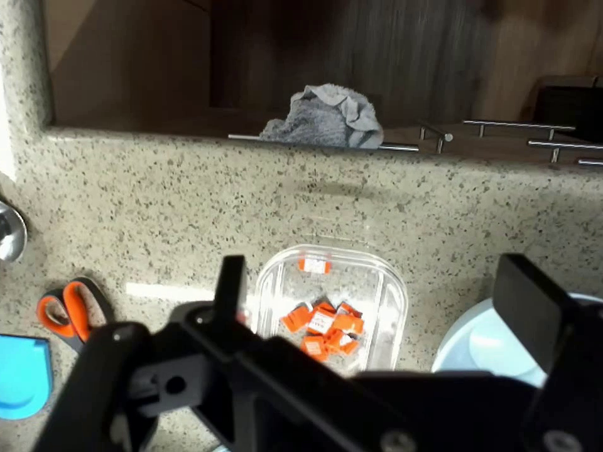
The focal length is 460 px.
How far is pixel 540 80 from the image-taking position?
1.198 m

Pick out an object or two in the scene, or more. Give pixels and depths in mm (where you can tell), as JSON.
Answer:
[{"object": "counter", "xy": [195, 208], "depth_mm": 430}, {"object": "clear bowl", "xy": [392, 307]}, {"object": "blue bowl", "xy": [486, 346], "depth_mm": 403}]

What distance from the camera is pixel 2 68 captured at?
0.404 metres

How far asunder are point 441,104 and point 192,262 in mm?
982

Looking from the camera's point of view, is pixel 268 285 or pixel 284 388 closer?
pixel 284 388

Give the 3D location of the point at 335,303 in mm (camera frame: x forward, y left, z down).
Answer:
(452, -33, 76)

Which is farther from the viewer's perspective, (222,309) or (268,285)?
(268,285)

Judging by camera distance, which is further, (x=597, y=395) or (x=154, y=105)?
(x=154, y=105)

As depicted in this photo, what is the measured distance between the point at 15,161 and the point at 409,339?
1.368 feet

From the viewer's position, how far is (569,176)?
413mm

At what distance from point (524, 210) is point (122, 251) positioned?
379 mm

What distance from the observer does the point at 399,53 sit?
1.202 m

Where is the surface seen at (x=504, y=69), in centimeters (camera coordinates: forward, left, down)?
(119.8, -51.8, -40.1)

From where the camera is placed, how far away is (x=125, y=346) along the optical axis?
10.1 cm

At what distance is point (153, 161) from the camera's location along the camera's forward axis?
0.421 m

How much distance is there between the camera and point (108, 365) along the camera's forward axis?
0.309ft

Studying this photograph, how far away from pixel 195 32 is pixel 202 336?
1.071m

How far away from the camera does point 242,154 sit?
16.39 inches
